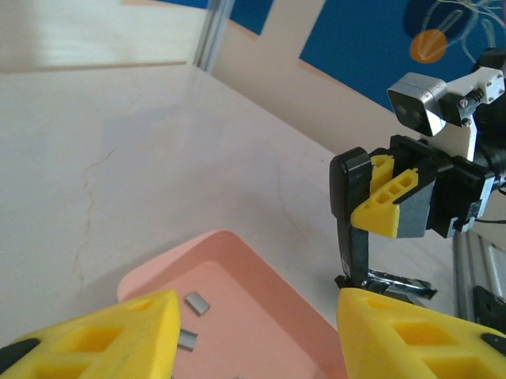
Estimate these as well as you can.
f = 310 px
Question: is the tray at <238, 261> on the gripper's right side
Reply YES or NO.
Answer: NO

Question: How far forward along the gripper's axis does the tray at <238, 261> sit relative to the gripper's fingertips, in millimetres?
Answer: 184 mm

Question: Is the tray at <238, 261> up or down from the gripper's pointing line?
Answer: down

